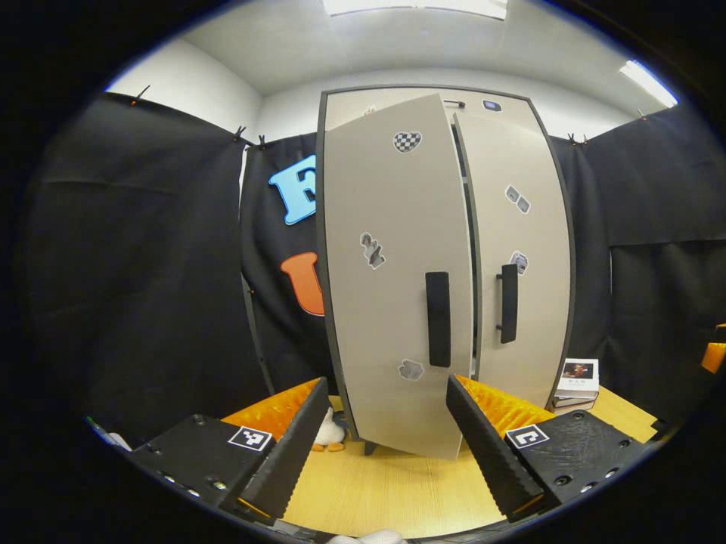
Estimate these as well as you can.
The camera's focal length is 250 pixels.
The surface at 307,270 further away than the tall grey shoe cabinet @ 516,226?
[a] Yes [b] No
a
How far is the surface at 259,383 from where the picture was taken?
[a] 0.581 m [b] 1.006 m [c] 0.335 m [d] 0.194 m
b
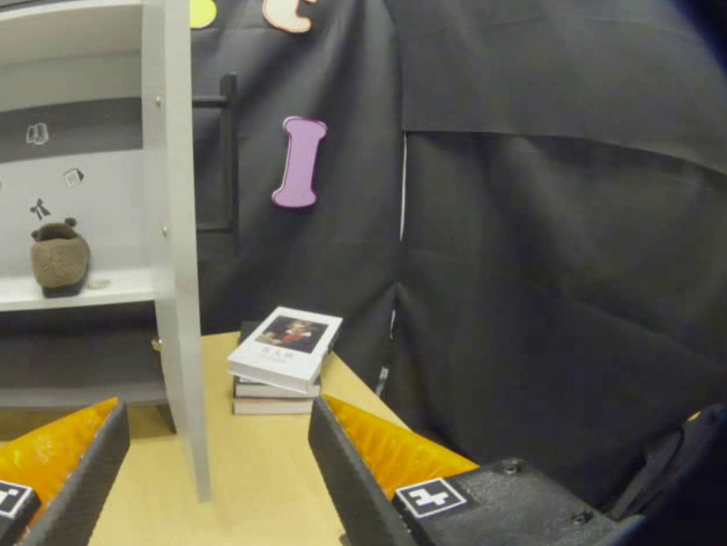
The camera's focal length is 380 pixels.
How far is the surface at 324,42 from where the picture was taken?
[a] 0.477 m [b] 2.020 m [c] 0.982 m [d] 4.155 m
c
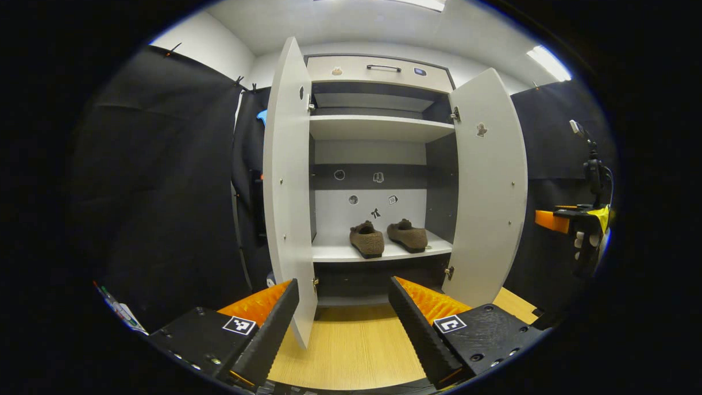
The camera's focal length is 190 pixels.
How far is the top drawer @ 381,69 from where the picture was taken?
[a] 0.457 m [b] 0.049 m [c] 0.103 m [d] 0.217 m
a
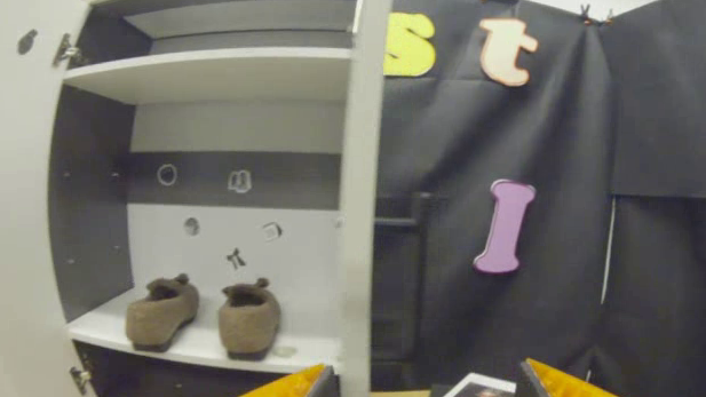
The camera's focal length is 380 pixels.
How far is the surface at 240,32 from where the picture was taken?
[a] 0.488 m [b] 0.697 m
b
